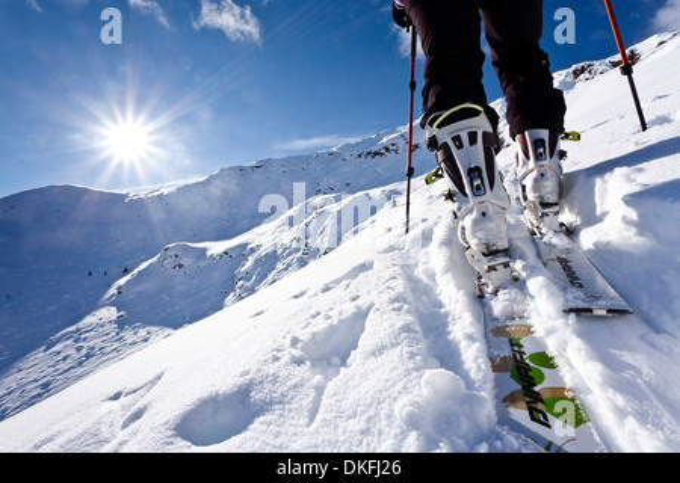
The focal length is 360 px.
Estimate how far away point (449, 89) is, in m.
0.687
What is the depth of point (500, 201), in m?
0.662
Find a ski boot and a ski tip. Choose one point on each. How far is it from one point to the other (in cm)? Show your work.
Ski boot: at (473, 189), depth ≈ 66.2 cm
Ski tip: at (599, 311), depth ≈ 50.1 cm
Difference in the image plane ≈ 22.5 cm
Depth difference = 66.2 − 50.1 = 16.1 cm
Total distance = √(difference in the image plane² + depth difference²) = √(22.5² + 16.1²) = 27.7 cm
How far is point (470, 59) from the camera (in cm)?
69.6
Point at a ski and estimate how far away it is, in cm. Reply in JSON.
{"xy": [532, 379], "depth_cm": 47.1}
